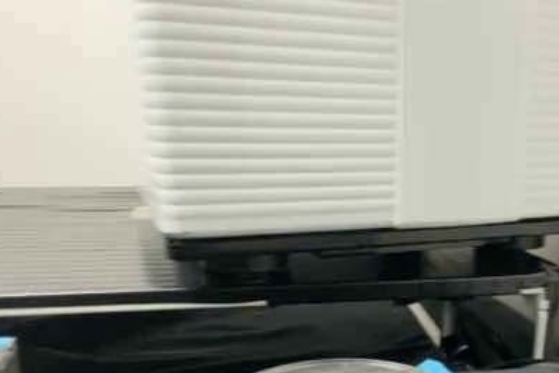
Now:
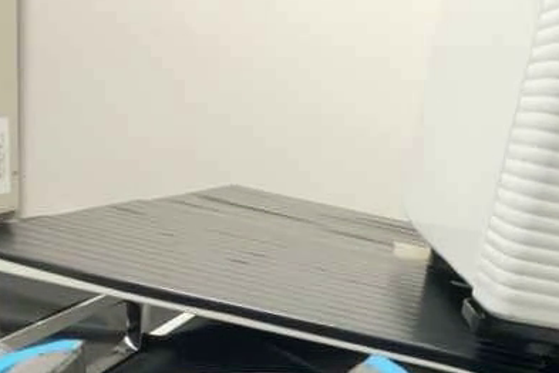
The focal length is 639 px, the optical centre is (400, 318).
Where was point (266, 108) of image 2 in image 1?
out of view
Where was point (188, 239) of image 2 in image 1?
out of view
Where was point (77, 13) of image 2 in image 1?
out of view
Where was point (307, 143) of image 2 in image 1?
[35, 127]
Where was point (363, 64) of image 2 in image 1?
[71, 31]
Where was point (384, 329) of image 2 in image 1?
[99, 286]
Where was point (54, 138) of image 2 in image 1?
out of view
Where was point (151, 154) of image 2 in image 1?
out of view
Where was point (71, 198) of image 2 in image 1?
out of view
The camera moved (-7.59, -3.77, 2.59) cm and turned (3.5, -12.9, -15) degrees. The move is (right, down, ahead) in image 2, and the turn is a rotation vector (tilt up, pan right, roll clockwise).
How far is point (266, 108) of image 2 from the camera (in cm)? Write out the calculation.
Match in image 1: out of view, so can't triangulate
Estimated depth ≈ 94.5 cm
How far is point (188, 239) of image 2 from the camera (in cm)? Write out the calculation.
Match in image 1: out of view, so can't triangulate
Estimated depth ≈ 55.4 cm
